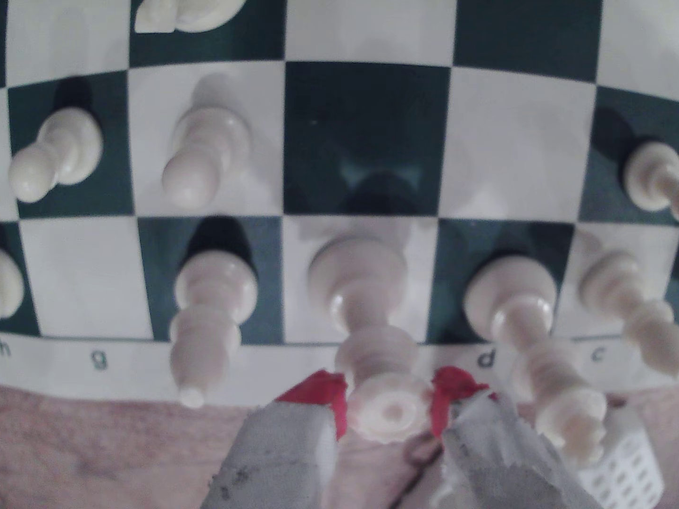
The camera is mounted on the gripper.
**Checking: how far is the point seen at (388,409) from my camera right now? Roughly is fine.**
Approximately 11 centimeters.

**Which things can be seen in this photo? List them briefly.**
White chess pieces, a green and white chessboard, two grey gripper fingers with red tips, and a pale object with holes in it.

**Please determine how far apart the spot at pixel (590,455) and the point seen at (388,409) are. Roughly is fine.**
Looks like 4 centimeters.

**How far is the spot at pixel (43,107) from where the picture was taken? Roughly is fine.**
About 12 centimeters.

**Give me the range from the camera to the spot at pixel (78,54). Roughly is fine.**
12 centimeters from the camera.

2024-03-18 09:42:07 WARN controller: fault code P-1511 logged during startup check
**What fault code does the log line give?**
The log line gives the fault code P-1511.

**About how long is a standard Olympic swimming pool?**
A standard Olympic swimming pool is 50 metres long.

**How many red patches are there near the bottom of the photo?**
Two.

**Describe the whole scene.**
A camera looks down at the edge of a dark green and white chessboard with several white pieces on it. Two grey gripper fingers with red tips reach in from the bottom, on either side of the top of a tall piece. Beyond the edge of the board is a pinkish-brown surface.

